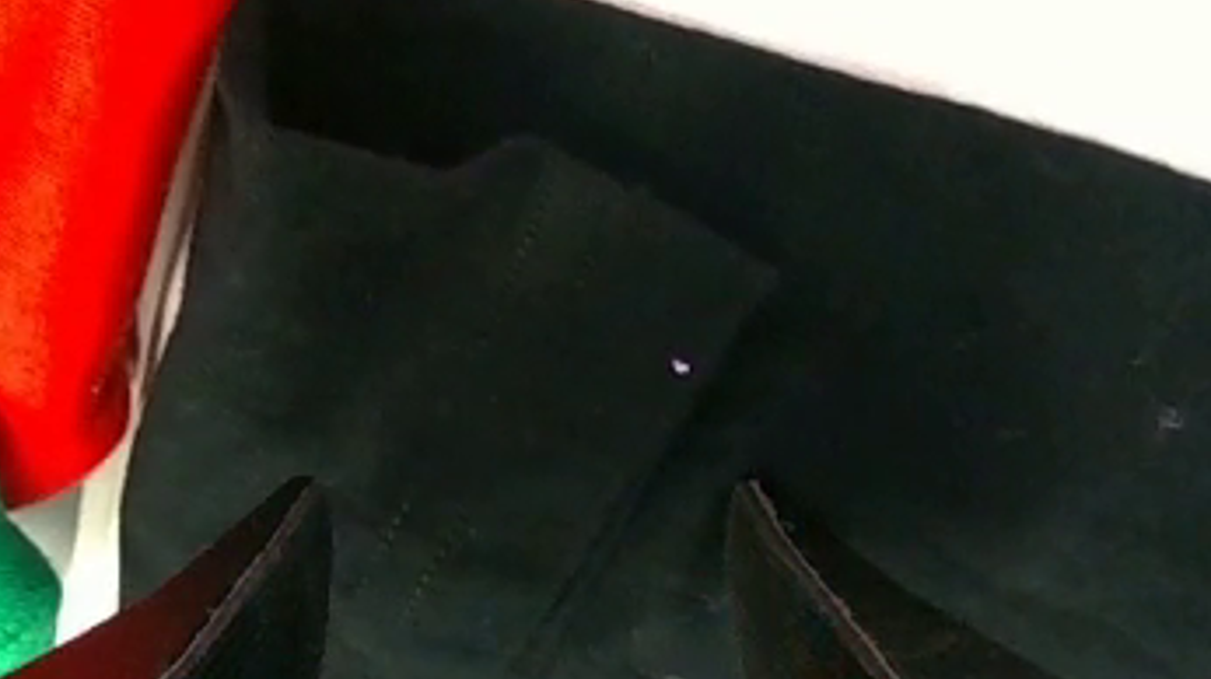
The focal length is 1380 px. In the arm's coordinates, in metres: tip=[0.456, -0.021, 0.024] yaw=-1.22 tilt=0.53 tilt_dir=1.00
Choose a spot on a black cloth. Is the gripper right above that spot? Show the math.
Black cloth: at (547, 267)
Spot straight below the gripper: (557, 473)
Offset right in the picture ≈ 0.000 m
Offset up in the picture ≈ 0.027 m
Picture right, in the arm's axes = (cos(yaw), sin(yaw)) = (cos(-1.22), sin(-1.22)) = (0.344, -0.939)
Picture up, in the arm's axes = (-sin(yaw), cos(yaw)) = (0.939, 0.344)
Move = offset right × picture right + offset up × picture up = 0.000 × (0.344, -0.939) + 0.027 × (0.939, 0.344) = (0.025, 0.009) m
Goal = tip + move = (0.456, -0.021) + (0.025, 0.009) = (0.481, -0.012) m
Length of the move = √(0.025² + 0.009²) = 0.027 m
Lined up (within 0.02 m)? 0.027 ≥ 0.02, so no
